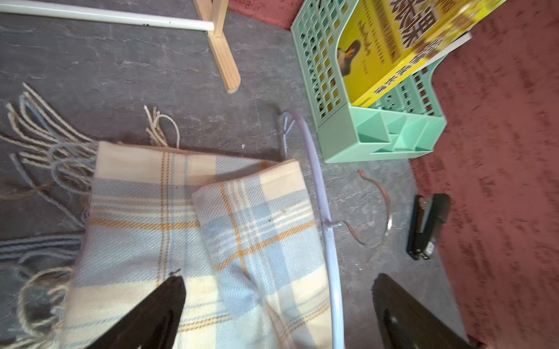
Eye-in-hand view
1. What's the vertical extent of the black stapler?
Approx. 5.9 centimeters
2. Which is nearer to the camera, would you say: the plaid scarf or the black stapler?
The plaid scarf
